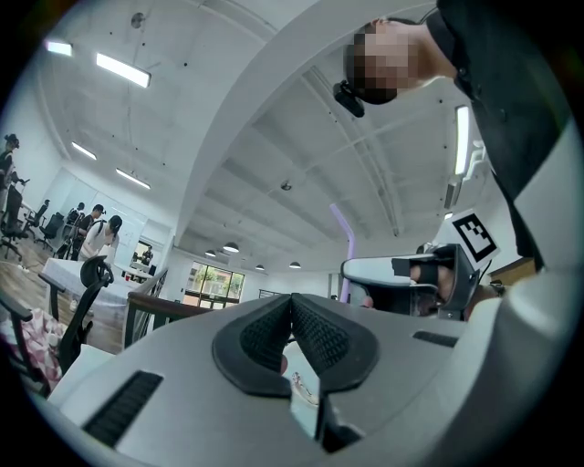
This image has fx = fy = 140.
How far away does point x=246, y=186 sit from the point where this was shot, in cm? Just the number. 363.8
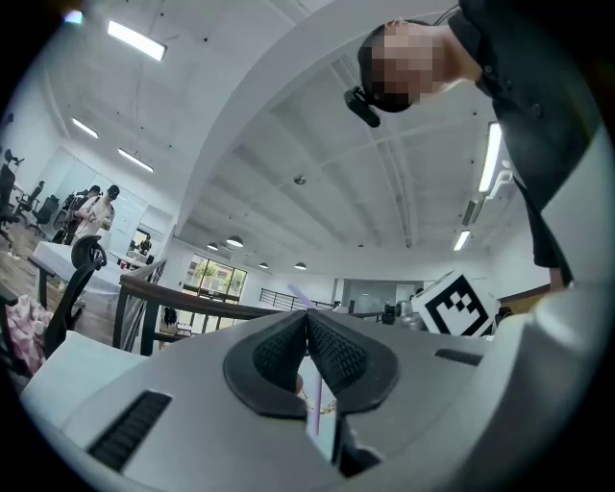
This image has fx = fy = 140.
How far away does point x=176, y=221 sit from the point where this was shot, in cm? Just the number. 374.6
